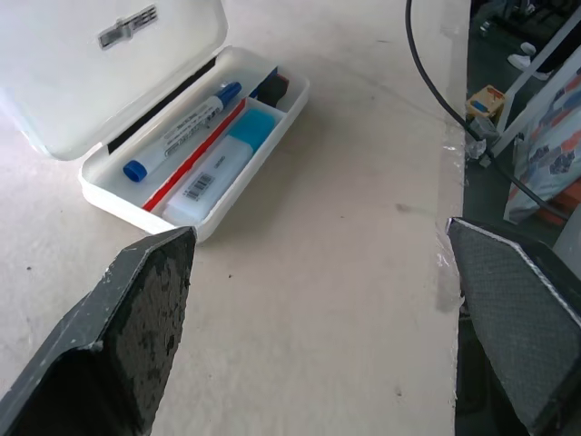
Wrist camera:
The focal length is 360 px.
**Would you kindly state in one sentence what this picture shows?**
The picture shows an open white case holding a marker and other small items on a pale tabletop, viewed between two dark gripper fingers.

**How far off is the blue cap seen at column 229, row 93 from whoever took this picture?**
0.292 m.

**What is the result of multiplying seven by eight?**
Seven multiplied by eight equals fifty-six.

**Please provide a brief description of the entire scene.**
A pale, slightly marked tabletop occupies most of the view, with an open white case of stationery-like items at the upper left and dark gripper fingers at the lower left and right. A black cable crosses the upper right, extending past the edge of the table. Beyond that edge, a cluttered floor area with a patterned bag-like item is visible.

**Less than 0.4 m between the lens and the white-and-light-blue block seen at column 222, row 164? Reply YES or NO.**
YES.

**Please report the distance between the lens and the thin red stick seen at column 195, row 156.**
0.246 m.

